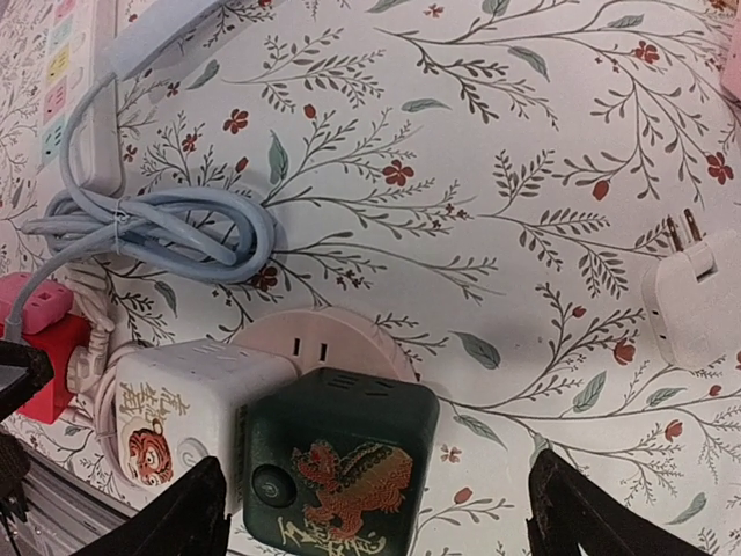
After rotating the image 360 degrees, is the cream plug adapter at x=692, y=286 on the right or left of the pink plug cube at x=50, y=304?
[A] left [B] right
[B]
To correct an aim that landed on the pink plug cube at x=50, y=304 when the cream plug adapter was the target, which way in the image should it move, right or left?
[A] right [B] left
[A]
